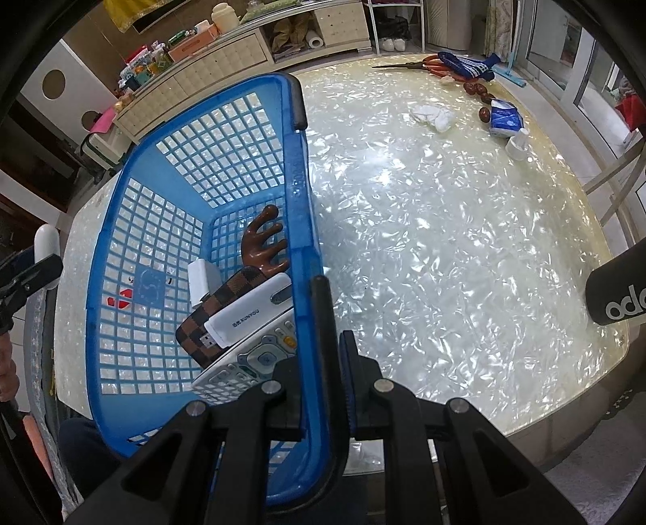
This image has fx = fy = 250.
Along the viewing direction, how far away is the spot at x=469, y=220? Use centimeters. 21 cm.
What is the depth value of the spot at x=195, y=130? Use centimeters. 18 cm.
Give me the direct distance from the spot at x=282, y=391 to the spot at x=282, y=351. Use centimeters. 12 cm.
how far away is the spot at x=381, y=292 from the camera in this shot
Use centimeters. 22 cm.
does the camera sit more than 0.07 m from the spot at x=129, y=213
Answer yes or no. Yes.
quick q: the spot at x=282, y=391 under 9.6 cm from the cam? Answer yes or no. Yes.
